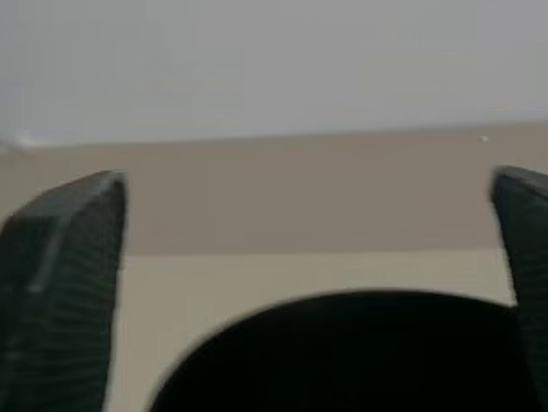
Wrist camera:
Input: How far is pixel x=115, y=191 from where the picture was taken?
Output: Somewhere near 9.7 cm.
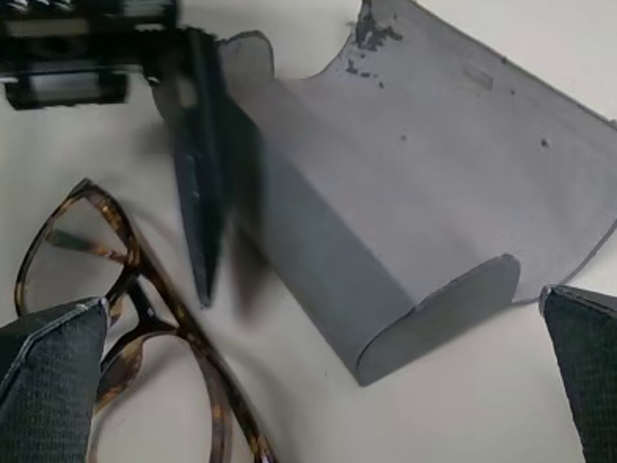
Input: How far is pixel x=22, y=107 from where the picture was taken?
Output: Somewhere near 19.0 cm.
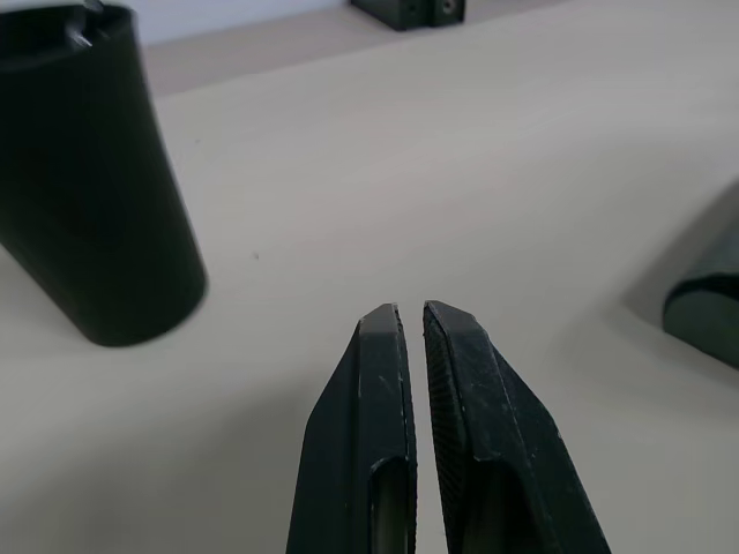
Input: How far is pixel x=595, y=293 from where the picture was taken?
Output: Somewhere near 20.1 cm.
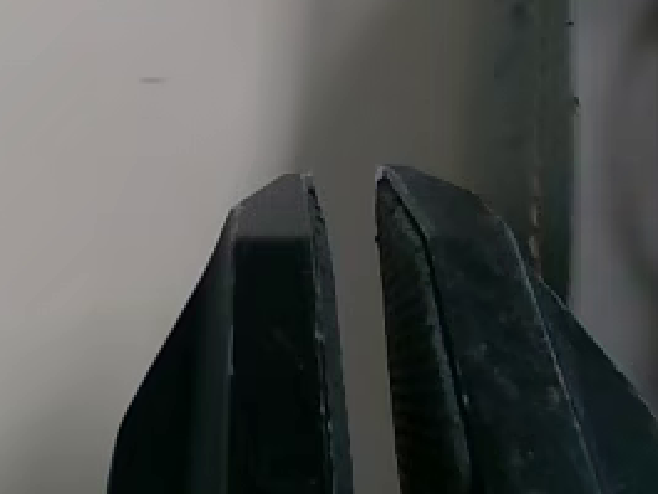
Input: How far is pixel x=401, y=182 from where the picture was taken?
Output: Somewhere near 8.8 cm.
